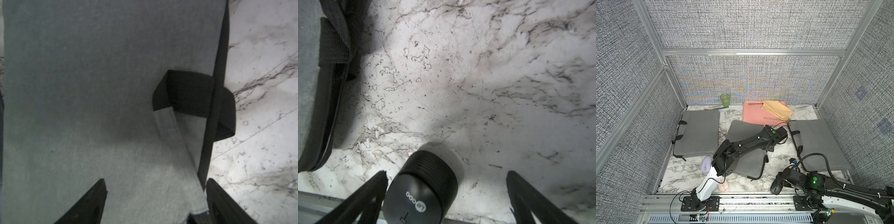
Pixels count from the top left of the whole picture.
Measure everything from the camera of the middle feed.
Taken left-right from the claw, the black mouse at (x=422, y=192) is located 2 cm left.
